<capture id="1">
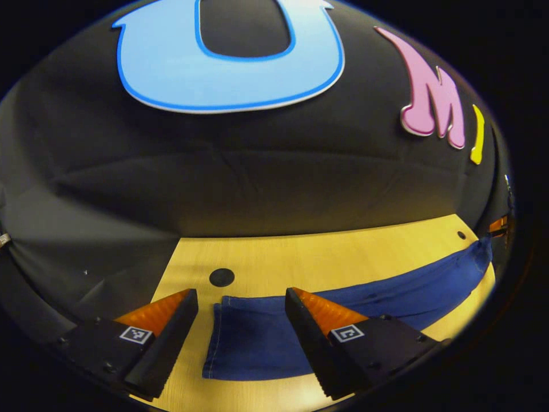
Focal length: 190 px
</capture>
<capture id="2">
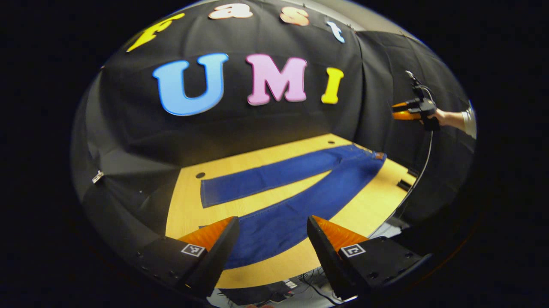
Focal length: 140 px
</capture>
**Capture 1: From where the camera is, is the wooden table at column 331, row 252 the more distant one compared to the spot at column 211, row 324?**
Yep

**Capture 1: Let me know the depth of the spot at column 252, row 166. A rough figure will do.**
0.28 m

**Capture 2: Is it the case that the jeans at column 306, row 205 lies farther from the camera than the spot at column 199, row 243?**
Yep

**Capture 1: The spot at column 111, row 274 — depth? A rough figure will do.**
0.32 m

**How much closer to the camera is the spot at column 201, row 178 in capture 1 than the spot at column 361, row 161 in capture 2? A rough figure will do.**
0.34 m

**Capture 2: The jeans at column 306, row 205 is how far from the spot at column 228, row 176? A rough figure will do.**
0.36 m

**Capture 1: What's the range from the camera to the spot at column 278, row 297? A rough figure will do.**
0.31 m

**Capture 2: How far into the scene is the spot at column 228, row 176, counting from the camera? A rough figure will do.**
0.59 m

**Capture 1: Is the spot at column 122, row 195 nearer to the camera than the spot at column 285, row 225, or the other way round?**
The spot at column 122, row 195

